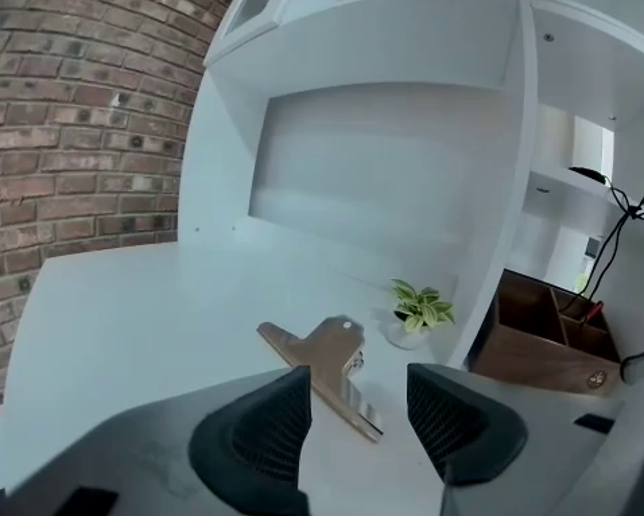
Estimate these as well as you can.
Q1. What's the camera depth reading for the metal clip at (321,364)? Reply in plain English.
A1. 180 millimeters or so.

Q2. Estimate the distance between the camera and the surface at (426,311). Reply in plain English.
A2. I'd say 207 millimeters.

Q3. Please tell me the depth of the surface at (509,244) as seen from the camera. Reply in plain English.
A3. Maybe 140 millimeters.

